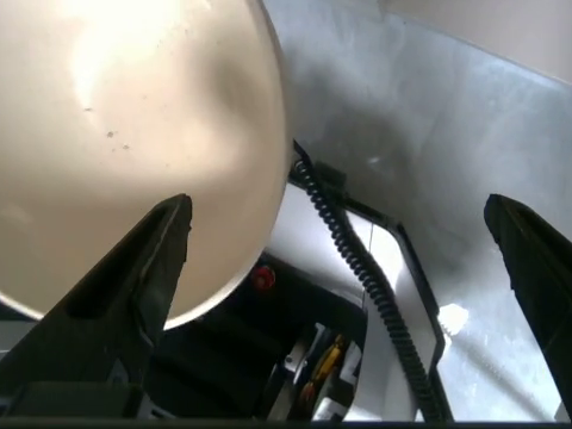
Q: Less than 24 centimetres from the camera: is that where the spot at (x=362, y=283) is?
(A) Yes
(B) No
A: (B)
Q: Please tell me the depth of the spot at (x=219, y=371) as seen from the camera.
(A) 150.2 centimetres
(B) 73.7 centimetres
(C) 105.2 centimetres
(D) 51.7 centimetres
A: (D)
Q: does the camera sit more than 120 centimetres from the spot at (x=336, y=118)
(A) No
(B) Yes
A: (A)
